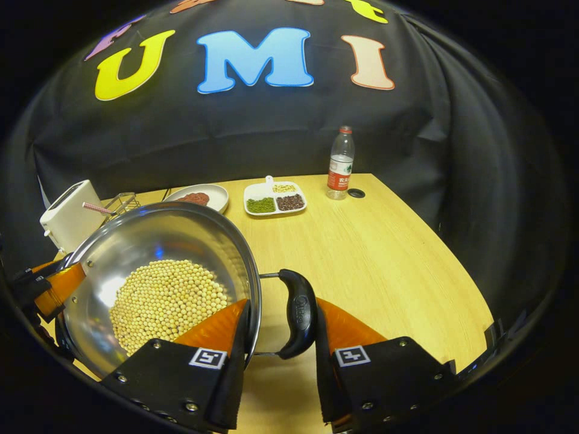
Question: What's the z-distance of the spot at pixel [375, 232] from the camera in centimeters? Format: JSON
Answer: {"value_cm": 40.9}

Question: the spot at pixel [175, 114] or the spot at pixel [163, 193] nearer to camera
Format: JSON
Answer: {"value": "spot at pixel [175, 114]"}

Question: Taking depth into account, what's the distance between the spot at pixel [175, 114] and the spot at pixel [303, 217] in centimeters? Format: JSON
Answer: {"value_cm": 53.0}

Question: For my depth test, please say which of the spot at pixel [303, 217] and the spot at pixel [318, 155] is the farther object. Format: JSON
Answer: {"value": "spot at pixel [318, 155]"}

